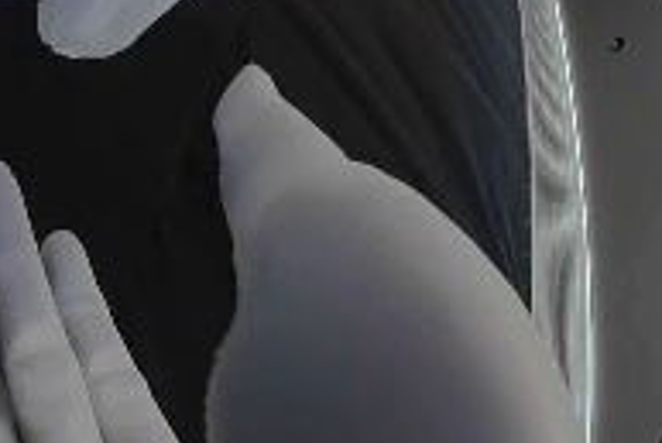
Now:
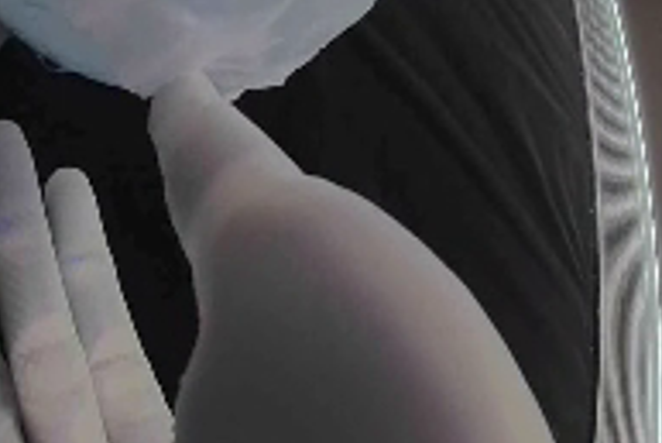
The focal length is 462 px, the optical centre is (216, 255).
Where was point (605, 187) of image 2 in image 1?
[541, 199]
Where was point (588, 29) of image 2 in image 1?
[532, 46]
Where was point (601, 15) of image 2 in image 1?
[546, 35]
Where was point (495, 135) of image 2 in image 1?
[434, 136]
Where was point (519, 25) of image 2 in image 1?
[464, 33]
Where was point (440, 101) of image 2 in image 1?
[380, 94]
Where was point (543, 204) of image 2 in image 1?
[479, 209]
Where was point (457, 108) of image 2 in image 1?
[397, 104]
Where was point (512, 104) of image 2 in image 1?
[453, 108]
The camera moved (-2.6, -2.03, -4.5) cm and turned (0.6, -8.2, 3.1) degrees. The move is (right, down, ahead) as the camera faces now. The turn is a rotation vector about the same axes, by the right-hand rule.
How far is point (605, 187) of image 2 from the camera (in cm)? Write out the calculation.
Same point in image 1: (541, 199)
Lens distortion: too large to triangulate
Depth ≈ 121.5 cm
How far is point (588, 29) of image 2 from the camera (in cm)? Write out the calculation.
Same point in image 1: (532, 46)
Lens distortion: too large to triangulate
Depth ≈ 150.8 cm
